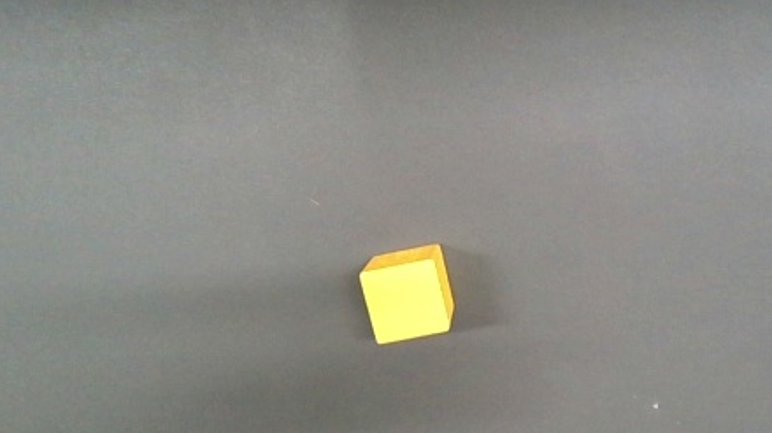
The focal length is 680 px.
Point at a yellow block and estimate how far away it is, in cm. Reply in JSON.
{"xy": [407, 290], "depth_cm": 43.8}
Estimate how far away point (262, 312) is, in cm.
49.8
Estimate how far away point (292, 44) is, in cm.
45.6
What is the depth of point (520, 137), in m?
0.467
